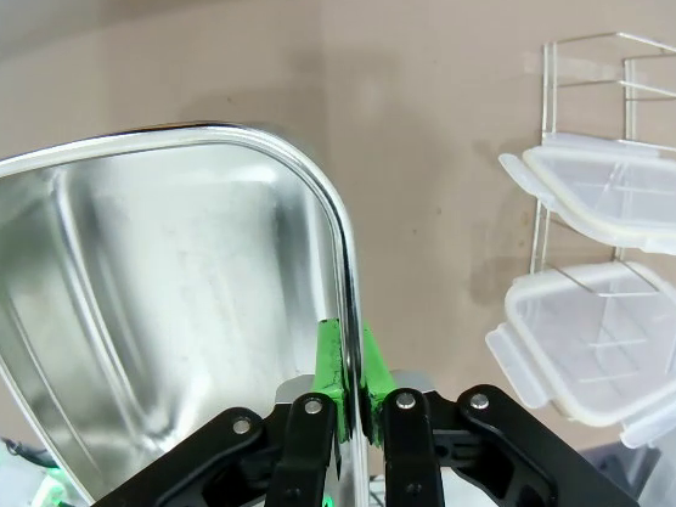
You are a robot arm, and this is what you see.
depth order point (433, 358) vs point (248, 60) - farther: point (433, 358)
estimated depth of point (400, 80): 13.0 inches
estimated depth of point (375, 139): 13.6 inches
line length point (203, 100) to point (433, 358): 12.1 inches
